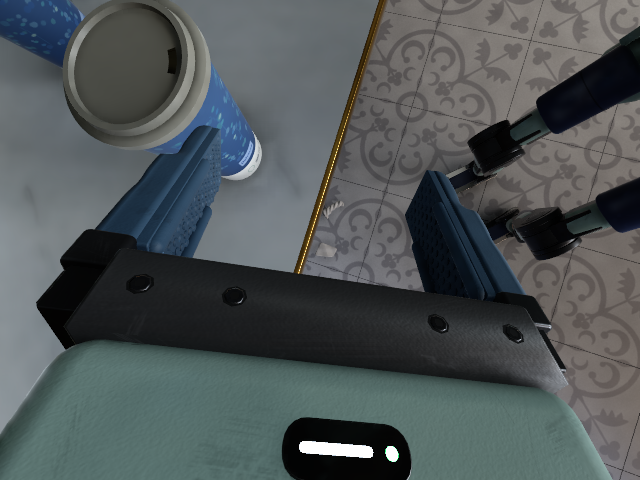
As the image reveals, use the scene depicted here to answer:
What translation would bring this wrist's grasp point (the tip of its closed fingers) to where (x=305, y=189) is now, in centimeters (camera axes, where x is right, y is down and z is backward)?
(-1.6, -2.2, -17.9)

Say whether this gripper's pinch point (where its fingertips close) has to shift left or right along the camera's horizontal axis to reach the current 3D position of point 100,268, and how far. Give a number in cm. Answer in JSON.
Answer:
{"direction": "left", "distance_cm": 5.1}

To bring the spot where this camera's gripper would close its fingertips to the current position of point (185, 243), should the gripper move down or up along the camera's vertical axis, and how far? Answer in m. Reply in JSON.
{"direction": "down", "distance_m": 0.032}

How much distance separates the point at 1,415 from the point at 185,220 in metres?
0.466

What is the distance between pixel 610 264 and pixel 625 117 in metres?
0.464

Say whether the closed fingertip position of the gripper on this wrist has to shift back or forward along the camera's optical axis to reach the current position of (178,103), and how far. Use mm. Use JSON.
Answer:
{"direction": "forward", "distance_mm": 26}

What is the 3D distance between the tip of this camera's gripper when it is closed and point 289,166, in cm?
19.2

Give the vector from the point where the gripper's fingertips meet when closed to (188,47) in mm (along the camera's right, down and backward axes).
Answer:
(-75, -77, -24)

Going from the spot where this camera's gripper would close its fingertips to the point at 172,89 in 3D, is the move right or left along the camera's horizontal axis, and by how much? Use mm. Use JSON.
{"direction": "left", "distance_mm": 85}

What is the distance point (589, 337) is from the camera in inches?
37.72

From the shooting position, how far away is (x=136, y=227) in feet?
0.269

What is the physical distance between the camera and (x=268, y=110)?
0.339 metres

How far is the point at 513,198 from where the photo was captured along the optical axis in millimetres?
1006

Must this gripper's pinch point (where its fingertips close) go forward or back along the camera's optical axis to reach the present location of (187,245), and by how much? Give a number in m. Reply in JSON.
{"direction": "back", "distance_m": 0.039}

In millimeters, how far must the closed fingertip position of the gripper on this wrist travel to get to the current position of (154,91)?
114

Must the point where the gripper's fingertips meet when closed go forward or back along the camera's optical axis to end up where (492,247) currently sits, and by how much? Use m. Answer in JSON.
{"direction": "back", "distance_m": 0.041}

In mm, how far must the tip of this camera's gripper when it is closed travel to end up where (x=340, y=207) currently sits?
933

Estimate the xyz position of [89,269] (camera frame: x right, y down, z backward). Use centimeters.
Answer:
(-5.3, 0.7, -7.1)

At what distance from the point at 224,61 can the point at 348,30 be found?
0.461 feet

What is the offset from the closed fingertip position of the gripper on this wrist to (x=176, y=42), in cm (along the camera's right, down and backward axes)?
(-8.3, -8.2, -2.8)
